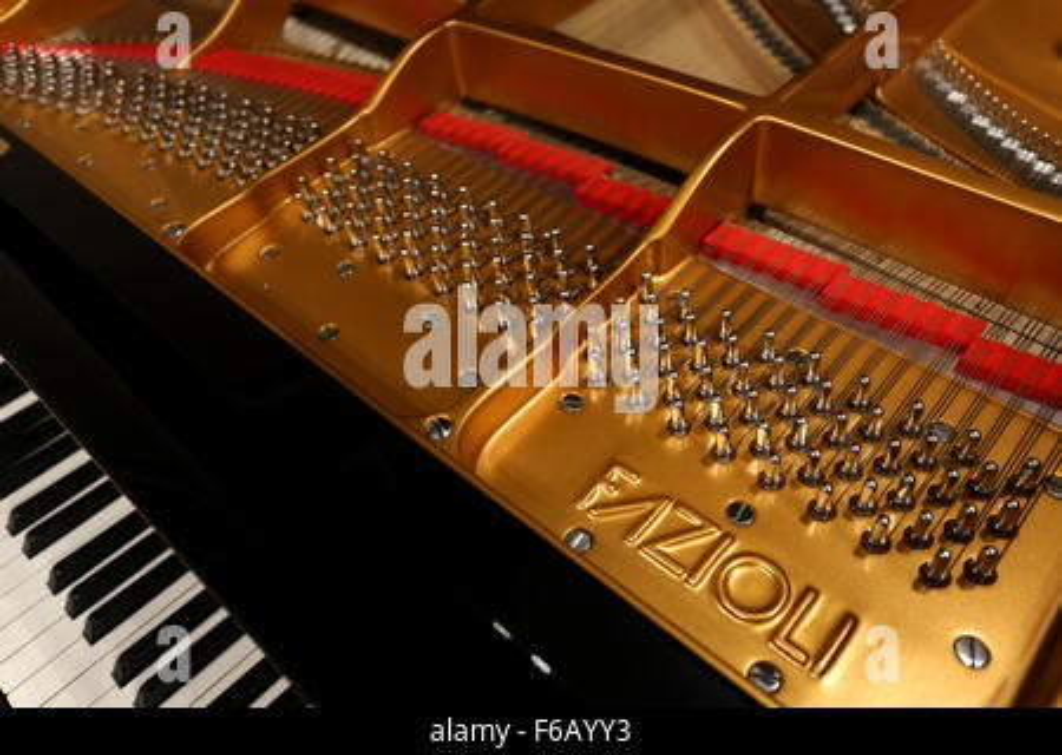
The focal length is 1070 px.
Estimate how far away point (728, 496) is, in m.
0.532
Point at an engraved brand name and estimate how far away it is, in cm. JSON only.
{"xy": [723, 569], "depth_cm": 50.6}
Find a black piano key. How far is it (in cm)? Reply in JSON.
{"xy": [197, 664], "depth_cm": 57.1}
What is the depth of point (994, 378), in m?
0.561
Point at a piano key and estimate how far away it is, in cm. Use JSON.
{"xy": [95, 659], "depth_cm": 57.8}
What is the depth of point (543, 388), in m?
0.575
